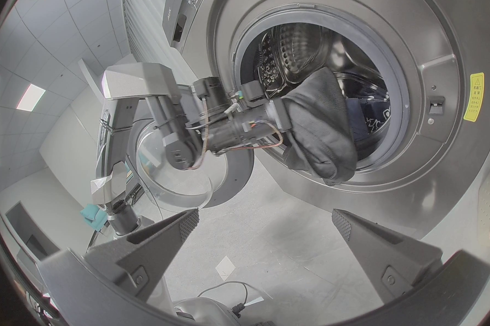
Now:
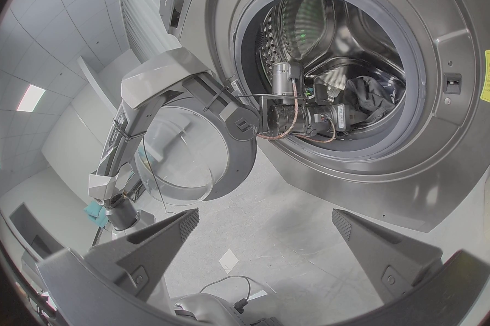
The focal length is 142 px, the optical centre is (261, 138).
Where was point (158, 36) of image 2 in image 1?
[160, 44]
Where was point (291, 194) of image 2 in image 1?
[288, 202]
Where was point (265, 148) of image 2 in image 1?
[262, 157]
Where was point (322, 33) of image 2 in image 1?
[318, 50]
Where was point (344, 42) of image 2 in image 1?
[339, 57]
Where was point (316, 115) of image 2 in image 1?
moved
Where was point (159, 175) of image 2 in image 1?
[157, 181]
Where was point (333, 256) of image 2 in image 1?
[328, 263]
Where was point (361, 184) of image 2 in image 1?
[353, 194]
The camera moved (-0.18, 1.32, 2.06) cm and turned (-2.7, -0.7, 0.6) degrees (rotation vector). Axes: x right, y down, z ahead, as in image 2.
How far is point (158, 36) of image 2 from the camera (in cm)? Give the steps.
Same point in image 1: (160, 44)
Lens distortion: too large to triangulate
Estimated depth ~ 128.3 cm
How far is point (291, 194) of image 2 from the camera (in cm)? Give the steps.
Same point in image 1: (288, 202)
Lens distortion: small
With the camera's turn undone = (288, 202) rotated by (2.7, 0.7, -0.6) degrees = (290, 194)
Shift in x = 290 - 291 = -1 px, too small to triangulate
Estimated depth ~ 62.7 cm
